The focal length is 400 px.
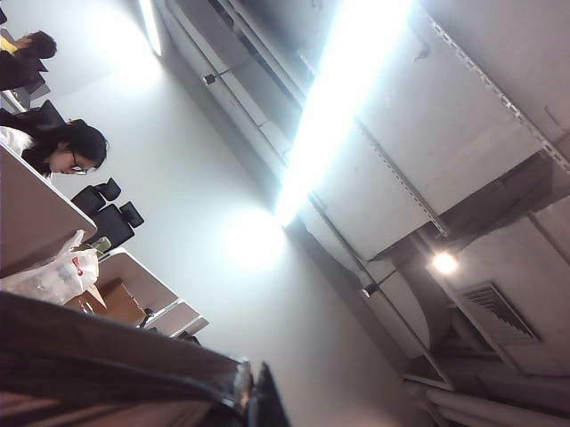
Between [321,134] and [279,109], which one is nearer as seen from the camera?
[321,134]

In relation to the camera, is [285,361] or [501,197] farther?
[285,361]

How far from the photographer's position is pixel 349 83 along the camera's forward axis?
2.780m

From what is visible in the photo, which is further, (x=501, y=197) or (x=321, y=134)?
(x=321, y=134)

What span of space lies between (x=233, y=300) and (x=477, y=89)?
3.354m

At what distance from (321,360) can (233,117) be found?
3.205 metres

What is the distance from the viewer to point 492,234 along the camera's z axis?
298.3 cm

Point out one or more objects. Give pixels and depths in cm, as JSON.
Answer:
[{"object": "bag", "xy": [61, 277], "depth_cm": 84.2}]

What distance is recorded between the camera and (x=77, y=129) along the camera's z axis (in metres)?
1.782

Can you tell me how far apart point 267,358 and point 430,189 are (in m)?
2.694

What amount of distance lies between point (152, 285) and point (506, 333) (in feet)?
10.215

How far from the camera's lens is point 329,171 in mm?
3727

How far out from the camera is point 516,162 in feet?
6.699

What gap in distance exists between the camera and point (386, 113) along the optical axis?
8.668 feet

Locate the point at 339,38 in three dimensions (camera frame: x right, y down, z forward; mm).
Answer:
(304, -1137, 2618)

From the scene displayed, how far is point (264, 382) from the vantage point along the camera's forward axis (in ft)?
0.286

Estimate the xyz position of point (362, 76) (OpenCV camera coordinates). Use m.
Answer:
(0.457, -0.896, 2.634)

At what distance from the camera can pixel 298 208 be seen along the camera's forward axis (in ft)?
16.025
